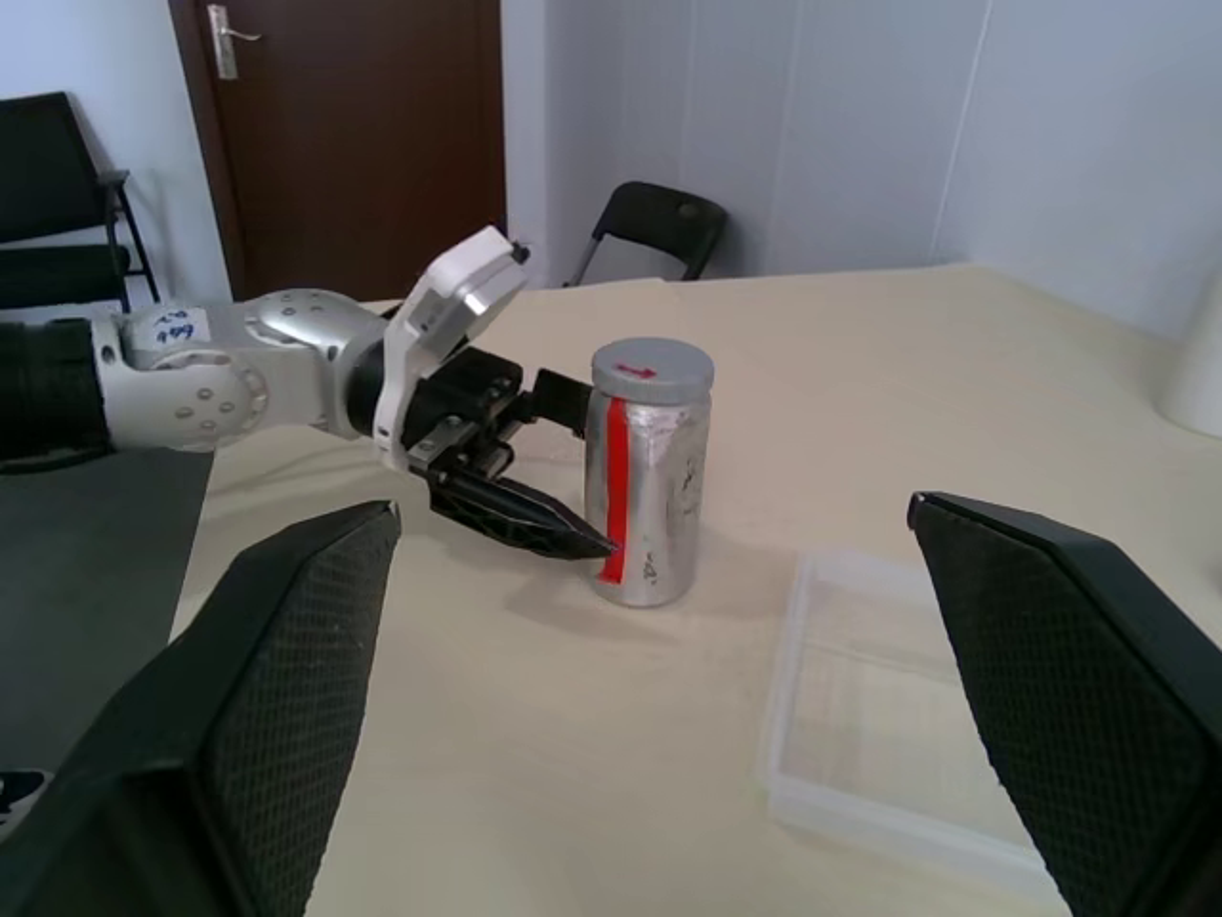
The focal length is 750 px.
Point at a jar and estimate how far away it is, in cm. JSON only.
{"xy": [648, 474], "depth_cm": 30.1}
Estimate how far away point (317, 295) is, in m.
0.344
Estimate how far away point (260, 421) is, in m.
0.326
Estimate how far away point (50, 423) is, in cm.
28.6
